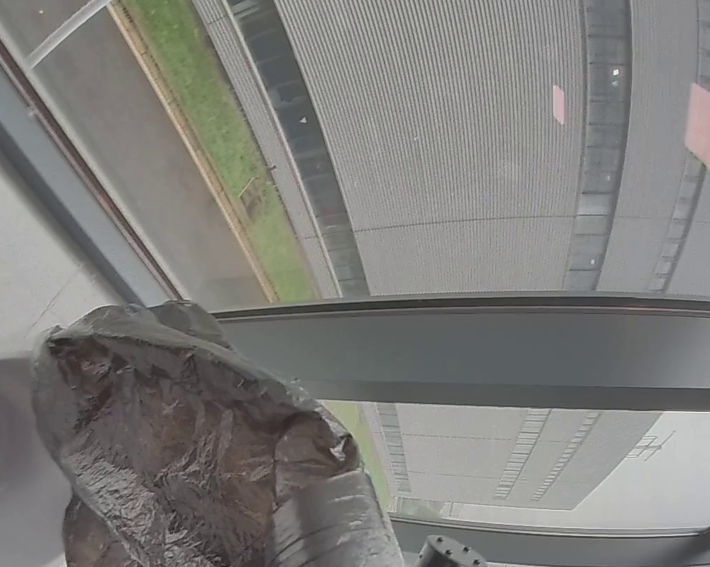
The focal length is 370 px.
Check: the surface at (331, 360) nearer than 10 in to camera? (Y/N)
N

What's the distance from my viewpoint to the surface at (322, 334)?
~62.5 cm

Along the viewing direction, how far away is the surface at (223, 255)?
~62.9 cm

